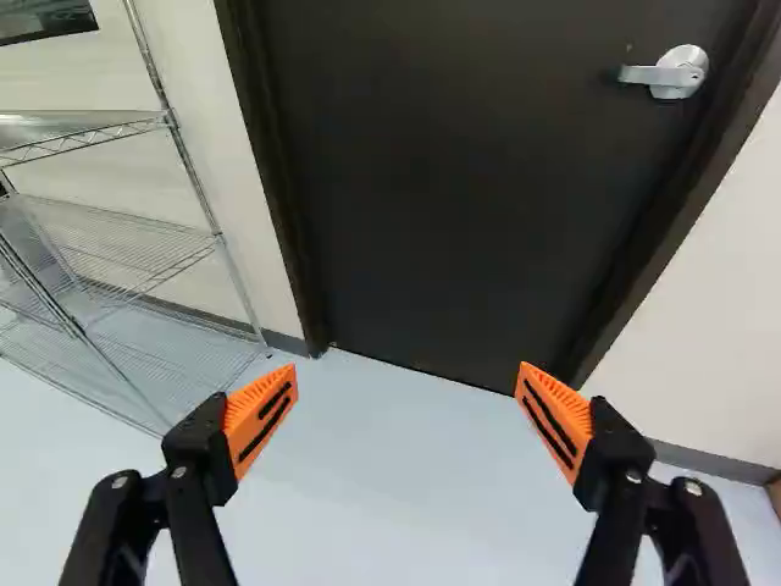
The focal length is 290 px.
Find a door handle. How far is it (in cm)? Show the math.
Location: (669, 75)
Endpoints: (659, 57), (674, 99)
Size in the image = √((674 − 659)² + (99 − 57)²) = 45 px
Real size ≈ 7.4 cm
Depth = focal length × real size / size in the image = 290 × 7.4 / 45 = 47.7 cm
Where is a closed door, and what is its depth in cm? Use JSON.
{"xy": [464, 208], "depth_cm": 74.2}
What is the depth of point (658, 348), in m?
0.738
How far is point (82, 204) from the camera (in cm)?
109.0
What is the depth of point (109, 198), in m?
1.016
